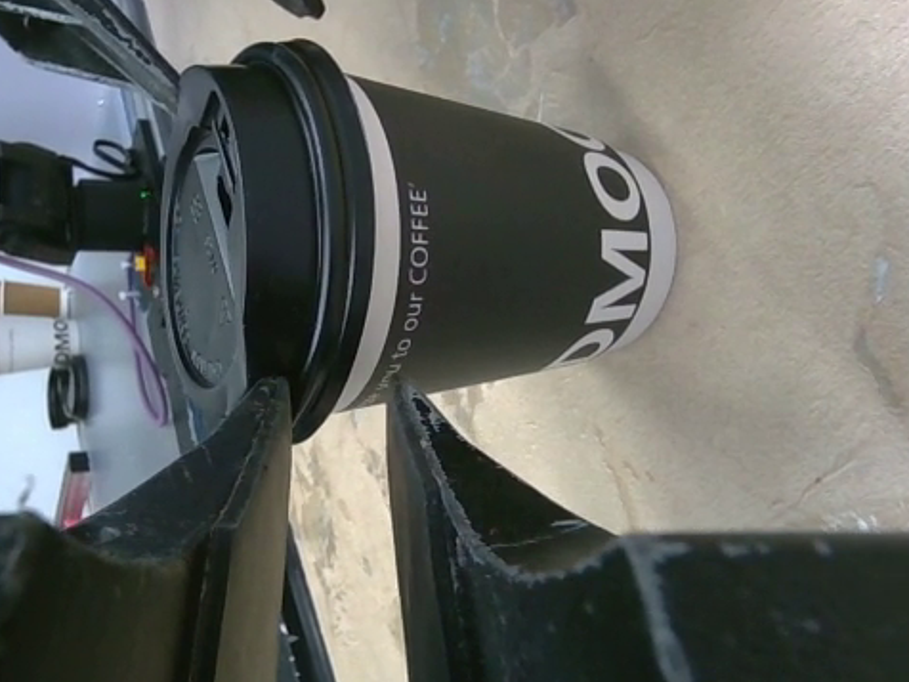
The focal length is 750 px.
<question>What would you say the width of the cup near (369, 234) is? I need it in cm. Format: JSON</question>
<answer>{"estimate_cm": 7.0}</answer>
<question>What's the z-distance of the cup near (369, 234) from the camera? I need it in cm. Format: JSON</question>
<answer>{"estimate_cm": 13.8}</answer>
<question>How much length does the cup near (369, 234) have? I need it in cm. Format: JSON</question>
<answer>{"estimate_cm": 12.8}</answer>
